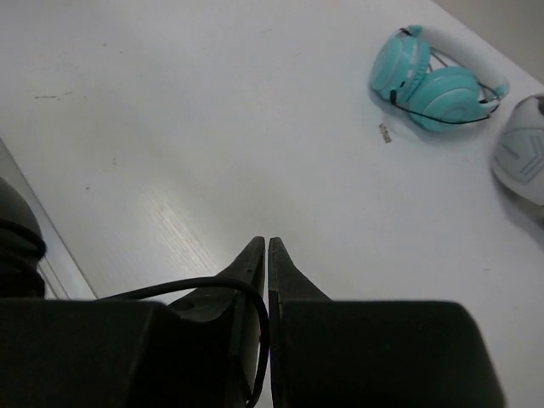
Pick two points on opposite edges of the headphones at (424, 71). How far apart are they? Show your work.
Physical size ≈ 17.2 cm
Edges: (385, 42), (488, 118)
Size in pixels = sqrt((488 - 385)^2 + (118 - 42)^2) = 128 px
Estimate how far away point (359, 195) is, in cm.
39.6
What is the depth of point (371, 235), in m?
0.38
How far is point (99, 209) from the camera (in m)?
0.35
